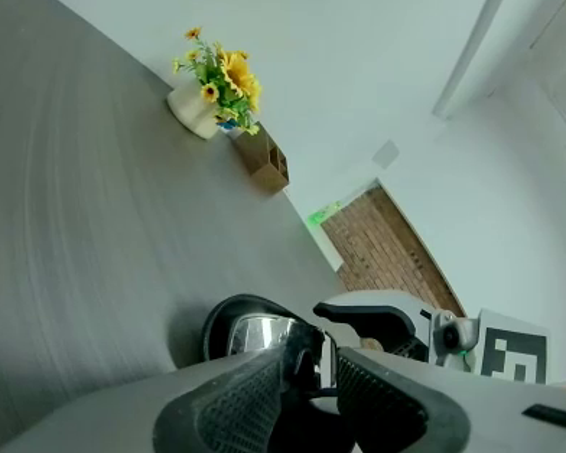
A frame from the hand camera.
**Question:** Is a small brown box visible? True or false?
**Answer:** True.

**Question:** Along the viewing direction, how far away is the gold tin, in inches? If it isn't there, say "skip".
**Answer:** skip

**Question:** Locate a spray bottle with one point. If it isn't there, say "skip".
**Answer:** skip

